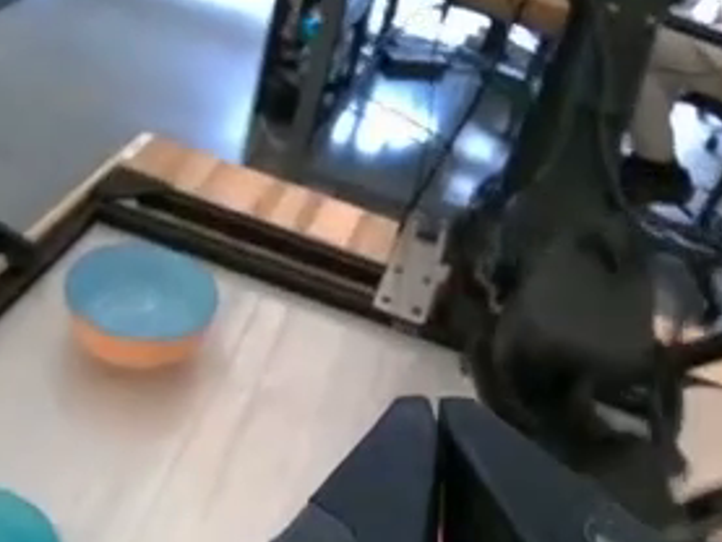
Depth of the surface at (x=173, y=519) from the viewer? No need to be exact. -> 58 centimetres
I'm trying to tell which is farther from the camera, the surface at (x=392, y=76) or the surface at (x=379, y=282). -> the surface at (x=392, y=76)
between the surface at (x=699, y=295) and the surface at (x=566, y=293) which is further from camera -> the surface at (x=699, y=295)
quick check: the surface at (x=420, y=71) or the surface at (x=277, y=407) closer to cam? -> the surface at (x=277, y=407)
